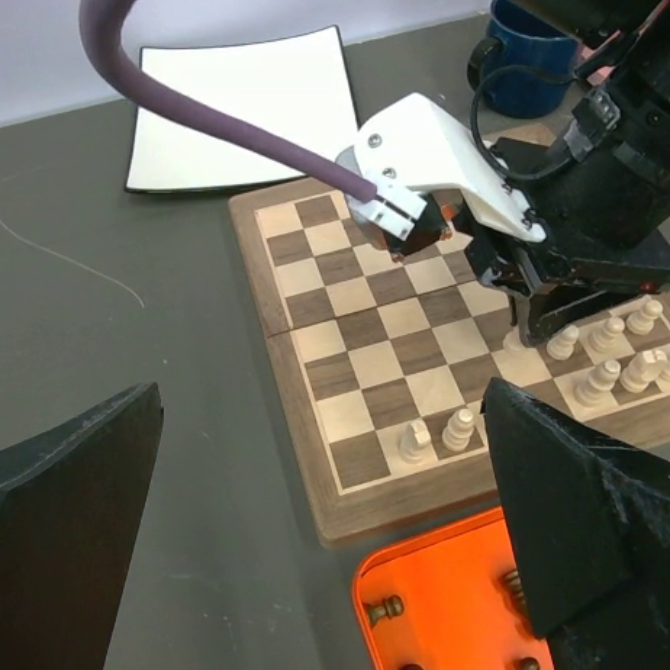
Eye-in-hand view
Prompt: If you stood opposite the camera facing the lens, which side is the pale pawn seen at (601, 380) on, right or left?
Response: Left.

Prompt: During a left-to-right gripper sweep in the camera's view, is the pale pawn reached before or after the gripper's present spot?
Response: After.

